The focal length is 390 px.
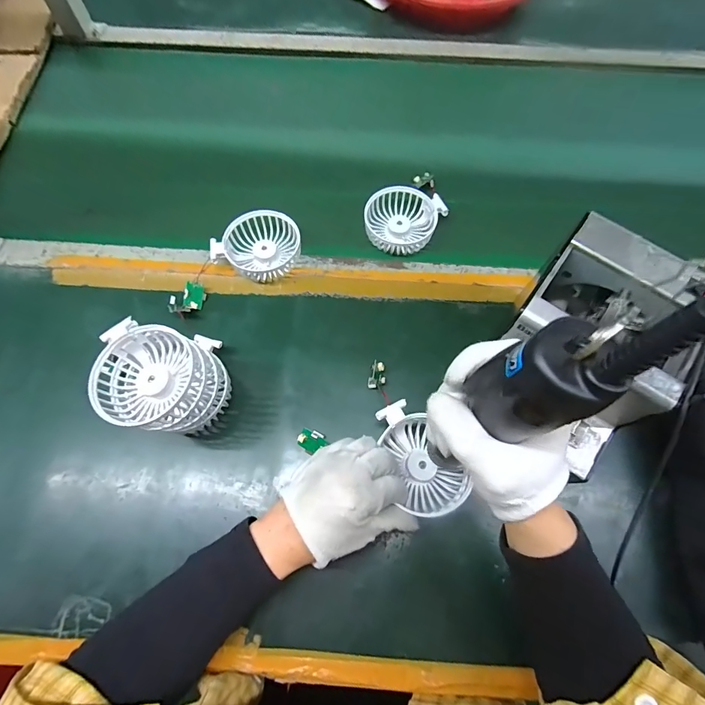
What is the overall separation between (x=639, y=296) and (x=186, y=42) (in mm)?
753

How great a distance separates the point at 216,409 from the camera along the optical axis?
383mm

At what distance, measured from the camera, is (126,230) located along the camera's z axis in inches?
21.46

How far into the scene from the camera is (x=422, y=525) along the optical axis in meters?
0.367

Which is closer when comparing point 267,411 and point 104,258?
point 267,411

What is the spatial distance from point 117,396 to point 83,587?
0.185m

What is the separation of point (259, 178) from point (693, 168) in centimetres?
63.3

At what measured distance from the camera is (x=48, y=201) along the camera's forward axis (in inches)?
21.61

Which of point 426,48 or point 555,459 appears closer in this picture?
point 555,459

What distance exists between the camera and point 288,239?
1.561 ft

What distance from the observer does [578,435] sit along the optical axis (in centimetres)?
32.2

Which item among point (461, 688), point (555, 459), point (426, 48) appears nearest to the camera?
point (555, 459)

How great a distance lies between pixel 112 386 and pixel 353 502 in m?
0.243

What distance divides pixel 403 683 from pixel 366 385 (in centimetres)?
26.7

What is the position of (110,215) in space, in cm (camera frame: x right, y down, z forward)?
(-34.1, -19.2, 55.3)

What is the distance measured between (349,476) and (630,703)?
218 mm

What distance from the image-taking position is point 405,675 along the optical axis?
1.056ft

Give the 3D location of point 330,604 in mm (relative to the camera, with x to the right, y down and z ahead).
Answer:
(-20, 230, 343)

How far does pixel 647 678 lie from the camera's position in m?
0.224

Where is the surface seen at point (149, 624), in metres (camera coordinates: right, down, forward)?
(-0.154, 0.207, 0.286)

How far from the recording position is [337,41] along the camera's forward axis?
2.136ft

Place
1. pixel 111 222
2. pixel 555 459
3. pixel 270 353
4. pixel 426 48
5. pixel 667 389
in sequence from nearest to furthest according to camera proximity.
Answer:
pixel 555 459
pixel 667 389
pixel 270 353
pixel 111 222
pixel 426 48
